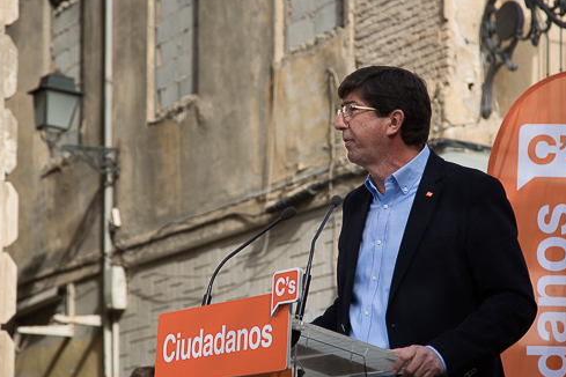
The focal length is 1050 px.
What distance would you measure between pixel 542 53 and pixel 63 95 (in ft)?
19.0

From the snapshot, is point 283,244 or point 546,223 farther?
point 283,244

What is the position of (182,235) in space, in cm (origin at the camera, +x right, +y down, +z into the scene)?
(-121, 56, 1266)

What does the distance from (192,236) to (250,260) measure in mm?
1156

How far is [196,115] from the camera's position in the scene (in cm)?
1255

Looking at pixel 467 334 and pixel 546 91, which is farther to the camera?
pixel 546 91

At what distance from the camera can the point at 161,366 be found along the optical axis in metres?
3.18

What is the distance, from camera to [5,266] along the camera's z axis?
19.5ft

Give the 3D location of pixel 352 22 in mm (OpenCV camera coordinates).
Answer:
(688, -1644, 10390)

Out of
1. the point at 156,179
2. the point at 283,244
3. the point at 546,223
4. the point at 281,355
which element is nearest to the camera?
the point at 281,355

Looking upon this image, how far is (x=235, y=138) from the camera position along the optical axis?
468 inches

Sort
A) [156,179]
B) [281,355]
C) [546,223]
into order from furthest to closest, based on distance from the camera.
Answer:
1. [156,179]
2. [546,223]
3. [281,355]

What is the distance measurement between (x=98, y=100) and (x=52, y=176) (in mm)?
1844

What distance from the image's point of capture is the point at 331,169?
34.1 ft

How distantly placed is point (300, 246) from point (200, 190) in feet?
6.68

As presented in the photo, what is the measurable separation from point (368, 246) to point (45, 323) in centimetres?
1312

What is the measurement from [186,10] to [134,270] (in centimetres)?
338

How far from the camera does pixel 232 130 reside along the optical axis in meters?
12.0

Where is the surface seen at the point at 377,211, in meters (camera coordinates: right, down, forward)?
(0.31, 0.07, 3.37)

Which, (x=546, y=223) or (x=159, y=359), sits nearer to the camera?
(x=159, y=359)

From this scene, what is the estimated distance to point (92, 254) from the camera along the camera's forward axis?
14.4 metres

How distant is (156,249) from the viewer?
13.1 m

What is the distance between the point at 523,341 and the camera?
16.8ft
